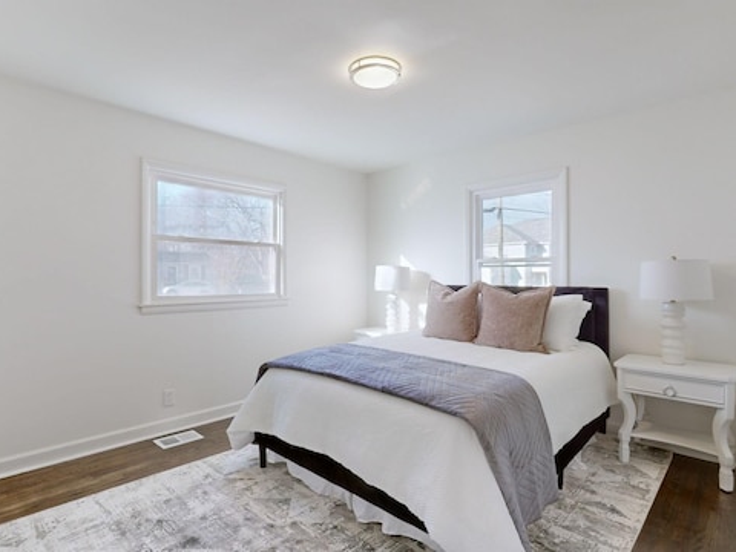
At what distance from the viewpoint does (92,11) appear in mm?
1947

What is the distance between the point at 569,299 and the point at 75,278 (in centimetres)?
341

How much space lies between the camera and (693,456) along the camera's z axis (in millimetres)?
2835

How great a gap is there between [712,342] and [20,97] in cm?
464

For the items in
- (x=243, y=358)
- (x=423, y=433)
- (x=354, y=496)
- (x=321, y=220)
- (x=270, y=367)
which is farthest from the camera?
(x=321, y=220)

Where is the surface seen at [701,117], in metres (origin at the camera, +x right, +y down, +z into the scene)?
(2.19, -1.04, 2.88)

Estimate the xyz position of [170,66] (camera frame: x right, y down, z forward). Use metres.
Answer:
(-1.13, -1.20, 2.45)

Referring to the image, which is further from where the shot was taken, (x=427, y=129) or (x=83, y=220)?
(x=427, y=129)

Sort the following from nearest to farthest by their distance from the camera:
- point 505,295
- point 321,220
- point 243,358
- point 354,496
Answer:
point 354,496 < point 505,295 < point 243,358 < point 321,220

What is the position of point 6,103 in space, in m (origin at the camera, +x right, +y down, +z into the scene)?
(-2.19, -1.04, 2.57)

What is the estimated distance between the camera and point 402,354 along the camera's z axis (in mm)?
2692

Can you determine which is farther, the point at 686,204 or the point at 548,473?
the point at 686,204

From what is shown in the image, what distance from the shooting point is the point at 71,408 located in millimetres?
2830

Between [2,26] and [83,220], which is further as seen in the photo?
[83,220]

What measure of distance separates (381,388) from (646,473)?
182 cm

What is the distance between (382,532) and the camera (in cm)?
201

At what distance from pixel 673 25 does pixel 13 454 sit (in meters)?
4.33

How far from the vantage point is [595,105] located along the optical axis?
3050 mm

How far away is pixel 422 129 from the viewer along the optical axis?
3531 millimetres

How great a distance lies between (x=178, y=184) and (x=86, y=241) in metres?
0.83

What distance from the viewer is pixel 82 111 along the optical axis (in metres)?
2.86

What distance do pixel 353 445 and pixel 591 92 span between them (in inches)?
104

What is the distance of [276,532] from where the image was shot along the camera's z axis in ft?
6.60
